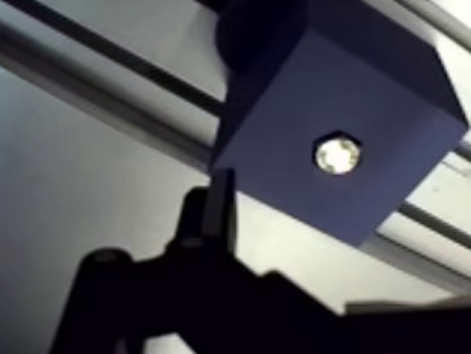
Rotating the picture 90 degrees counterclockwise, which would sit farther left, the blue block at (294, 77) or the bolt at (336, 152)?
the blue block
Which would take less wrapping paper to cover completely, the blue block at (294, 77) or the bolt at (336, 152)?
the bolt
Viewed upside down, would the bolt at (336, 152) look higher in the photo than the blue block at (294, 77)?
yes
